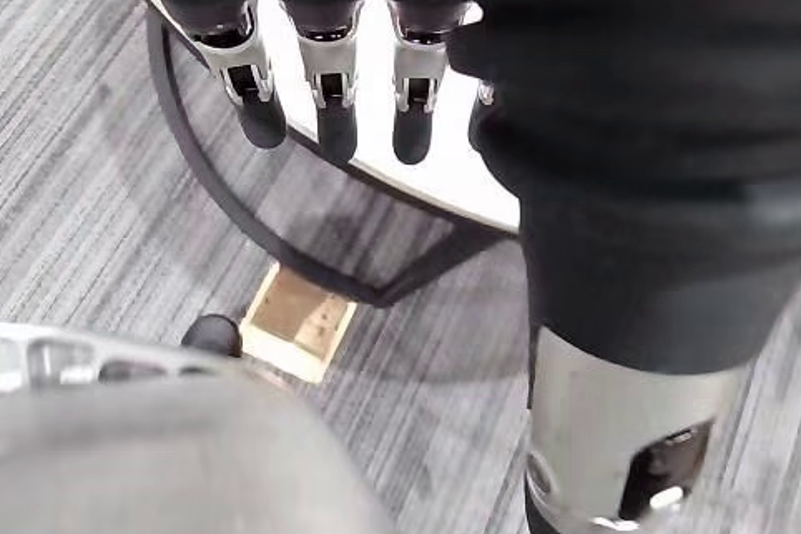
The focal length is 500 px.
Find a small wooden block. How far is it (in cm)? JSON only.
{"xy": [298, 318], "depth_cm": 61.0}
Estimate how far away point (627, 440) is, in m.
0.080
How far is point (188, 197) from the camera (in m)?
0.605
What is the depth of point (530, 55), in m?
0.058
